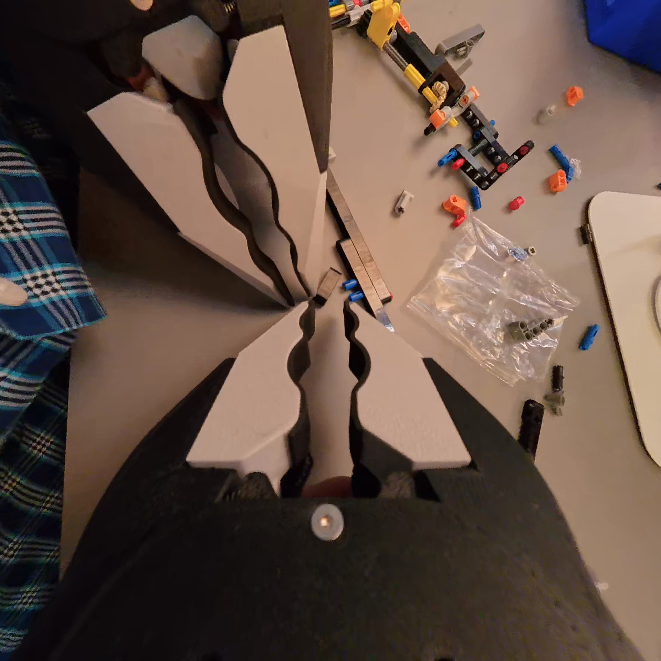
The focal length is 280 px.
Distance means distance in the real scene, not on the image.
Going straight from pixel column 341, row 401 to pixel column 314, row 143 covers 0.123 m.
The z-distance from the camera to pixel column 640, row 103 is 0.278 m.
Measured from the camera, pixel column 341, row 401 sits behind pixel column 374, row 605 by 0.118 m.
